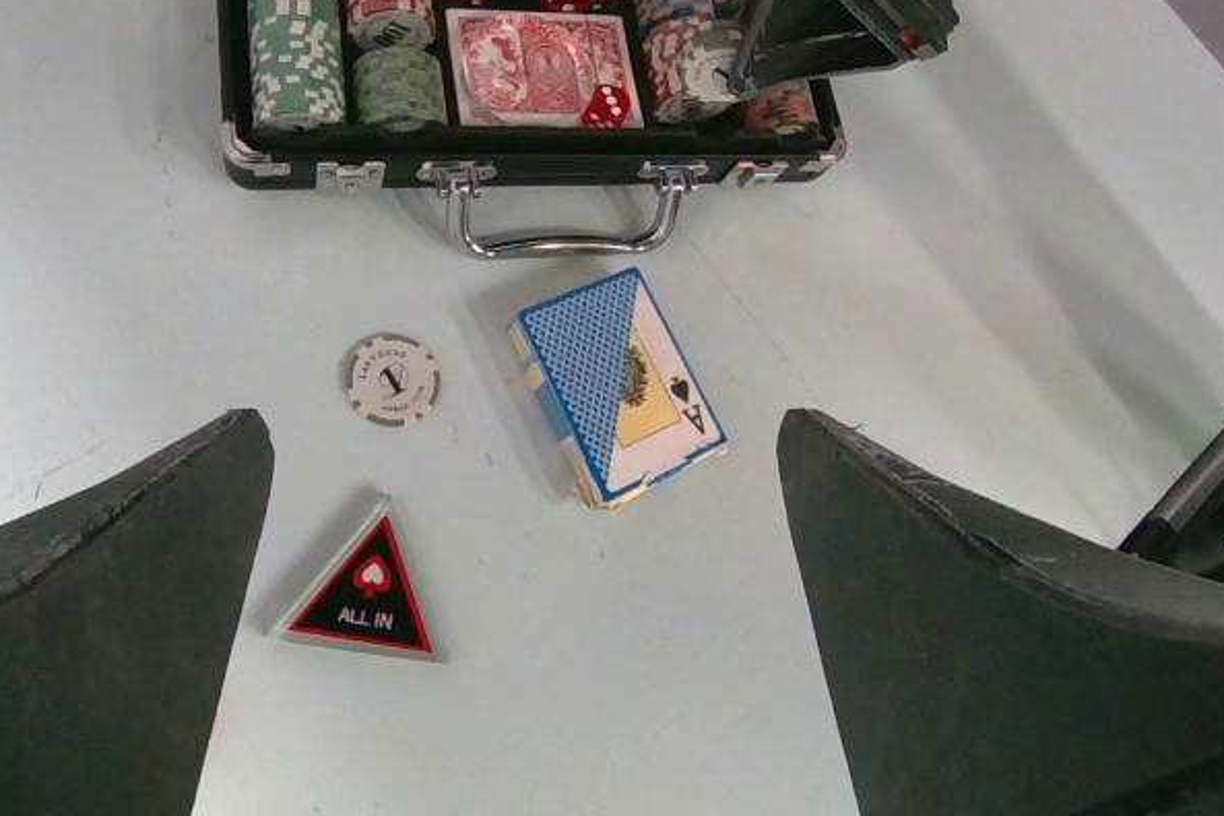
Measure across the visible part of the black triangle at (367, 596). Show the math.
True size: about 4.7 cm
Edge pixels: (359, 643), (381, 519)
Apparent size = sqrt((381 - 359)^2 + (643 - 519)^2) = 126 px
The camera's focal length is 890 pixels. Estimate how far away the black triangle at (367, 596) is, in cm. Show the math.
Depth = focal length * true size / apparent size = 890 * 4.7 / 126 = 33.2 cm
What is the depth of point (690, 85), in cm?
40.8
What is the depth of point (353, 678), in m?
0.34
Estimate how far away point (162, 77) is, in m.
0.40
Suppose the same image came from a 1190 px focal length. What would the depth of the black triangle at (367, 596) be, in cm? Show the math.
Depth = focal length * true size / apparent size = 1190 * 4.7 / 126 = 44.4 cm
